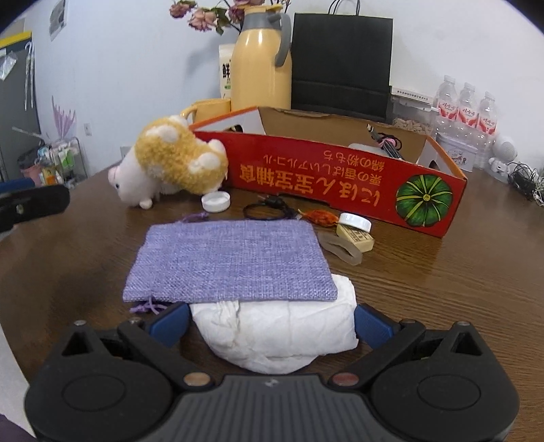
The depth at point column 291, row 345 is 13.2 cm.
From point column 193, row 360 to point column 162, row 332 it is 4.3 cm.
Point column 282, row 224 appears at a camera distance of 21.2 cm.
Point column 376, row 159 is at a depth of 20.9 cm.
The estimated depth of point column 254, row 361 from the camera is 12.8 cm.
Comparing how far point column 162, row 332 and point column 312, row 212 are from the camera, the farther is point column 312, row 212.
Relative to the camera, point column 193, row 360 sits at a depth of 13.1 cm.
Straight-line distance, point column 254, row 361 to point column 282, row 224: 11.8 cm.
